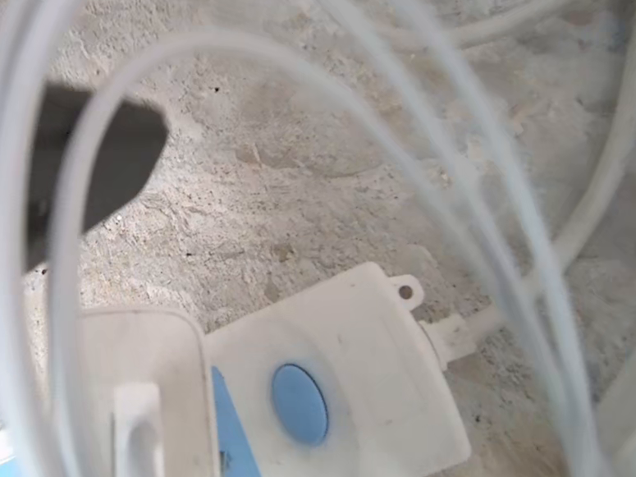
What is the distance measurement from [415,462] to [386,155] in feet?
0.292

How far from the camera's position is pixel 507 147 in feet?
0.637

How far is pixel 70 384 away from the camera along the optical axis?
6.7 cm

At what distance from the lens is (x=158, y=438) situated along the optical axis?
0.076m

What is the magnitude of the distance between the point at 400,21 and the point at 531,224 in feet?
0.248

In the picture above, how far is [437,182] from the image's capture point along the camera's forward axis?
0.643 ft

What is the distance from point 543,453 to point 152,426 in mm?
138

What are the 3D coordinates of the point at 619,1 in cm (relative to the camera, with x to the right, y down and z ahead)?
(8.6, -6.8, 20.6)

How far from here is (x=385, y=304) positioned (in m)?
0.160

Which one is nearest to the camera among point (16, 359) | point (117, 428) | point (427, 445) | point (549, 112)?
point (16, 359)

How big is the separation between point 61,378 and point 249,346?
93 millimetres

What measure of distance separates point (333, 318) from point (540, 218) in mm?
73

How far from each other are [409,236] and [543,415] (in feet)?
0.188

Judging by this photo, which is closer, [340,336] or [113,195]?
[113,195]

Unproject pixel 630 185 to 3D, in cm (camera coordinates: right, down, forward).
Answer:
(8.4, -1.5, 19.7)

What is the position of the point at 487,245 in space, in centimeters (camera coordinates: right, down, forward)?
(4.5, 0.2, 18.7)

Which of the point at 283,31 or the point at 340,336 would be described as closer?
the point at 340,336

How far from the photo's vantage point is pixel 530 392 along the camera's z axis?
186 millimetres

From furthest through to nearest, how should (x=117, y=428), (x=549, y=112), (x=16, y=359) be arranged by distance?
(x=549, y=112) → (x=117, y=428) → (x=16, y=359)

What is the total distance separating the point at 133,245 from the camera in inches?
7.61

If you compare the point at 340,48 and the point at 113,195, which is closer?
the point at 113,195

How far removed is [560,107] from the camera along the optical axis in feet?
0.658

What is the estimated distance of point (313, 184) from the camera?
0.197 meters
